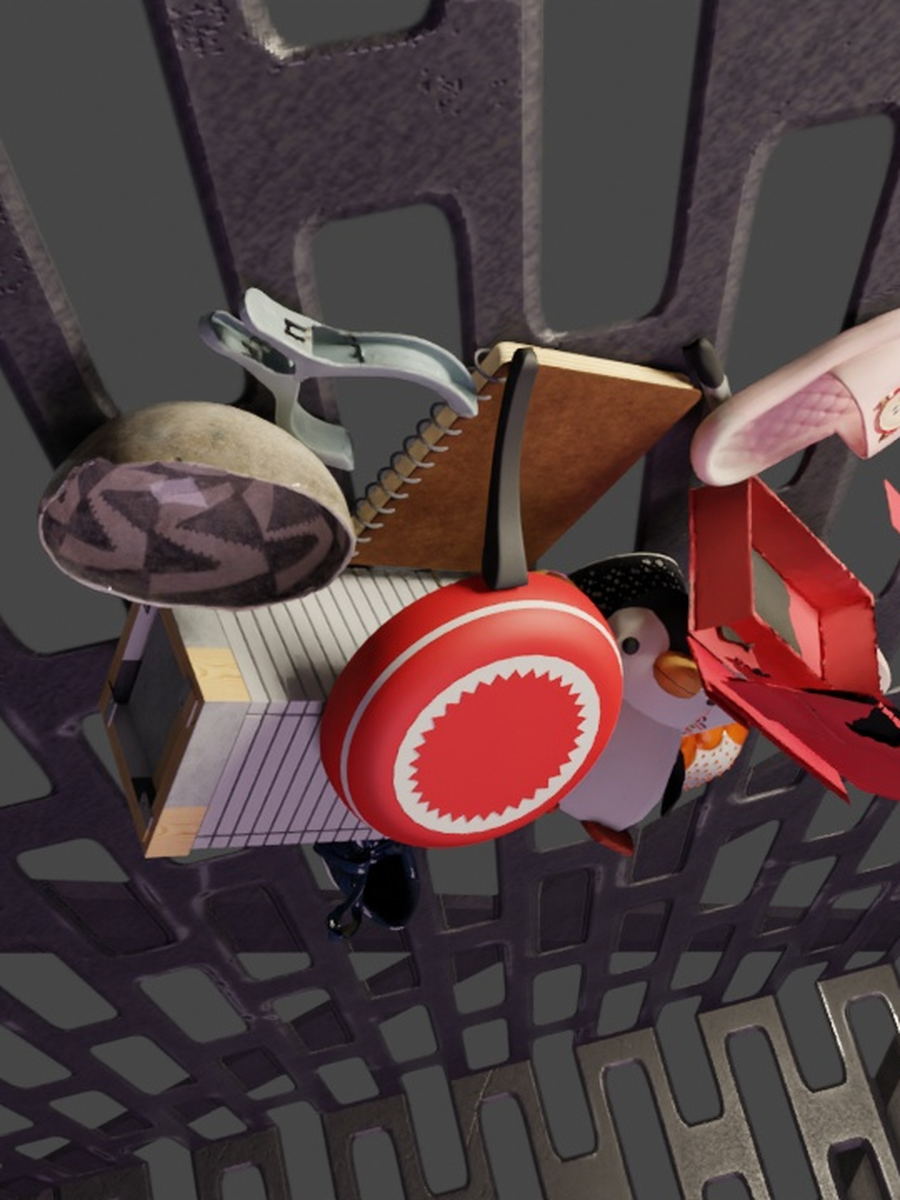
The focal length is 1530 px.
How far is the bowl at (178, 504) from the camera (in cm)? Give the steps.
Edges: (38, 506), (348, 506)
Actual span: about 18.0 cm
Span in pixels = 348 - 38 = 310 px
Distance = focal length * actual span / span in pixels = 1530 * 18.0 / 310 = 88.8 cm
